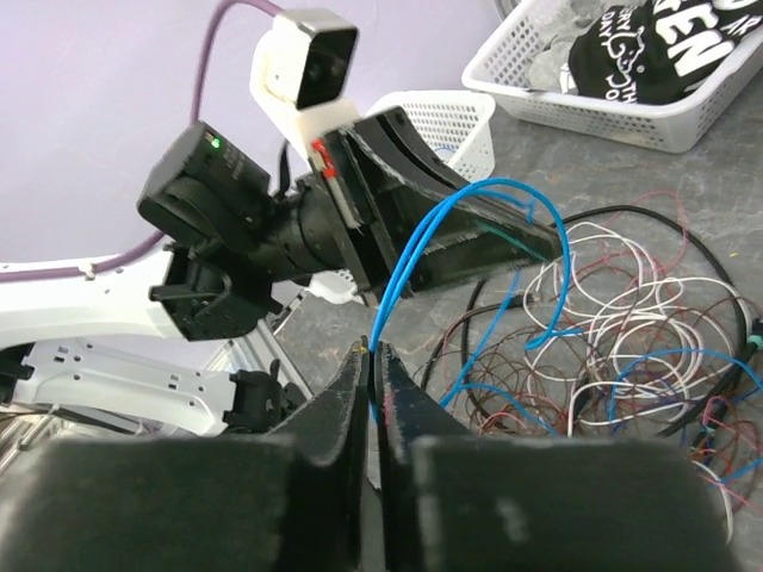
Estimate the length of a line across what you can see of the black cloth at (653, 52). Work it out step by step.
Real size ≈ 16.9 cm
Edge pixels: (570, 52), (730, 52)
Size in pixels = 730 − 570 = 160 px
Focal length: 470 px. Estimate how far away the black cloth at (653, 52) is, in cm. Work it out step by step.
Distance = focal length × real size ÷ size in pixels = 470 × 16.9 ÷ 160 = 49.6 cm
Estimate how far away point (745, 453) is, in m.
0.358
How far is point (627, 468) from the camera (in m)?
0.033
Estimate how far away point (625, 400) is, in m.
0.422
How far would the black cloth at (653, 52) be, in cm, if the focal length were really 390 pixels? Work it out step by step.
Distance = focal length × real size ÷ size in pixels = 390 × 16.9 ÷ 160 = 41.2 cm
